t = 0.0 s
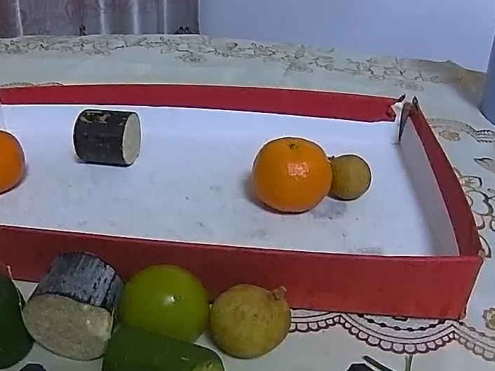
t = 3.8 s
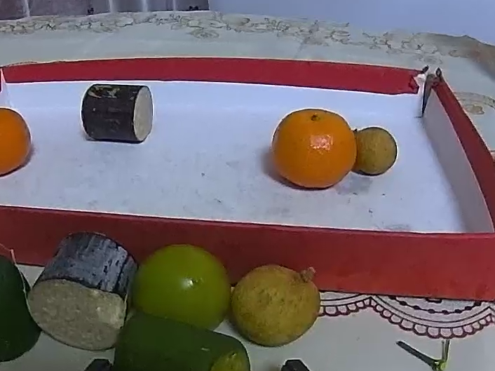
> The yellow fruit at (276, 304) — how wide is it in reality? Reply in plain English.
Width-wise, the yellow fruit at (276, 304) comes in at 0.031 m.
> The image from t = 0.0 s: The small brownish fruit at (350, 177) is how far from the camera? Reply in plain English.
The z-distance from the camera to the small brownish fruit at (350, 177) is 0.281 m.
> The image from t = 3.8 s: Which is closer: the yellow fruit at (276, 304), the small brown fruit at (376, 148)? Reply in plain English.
From the camera's viewpoint, the closer of the yellow fruit at (276, 304) and the small brown fruit at (376, 148) is the yellow fruit.
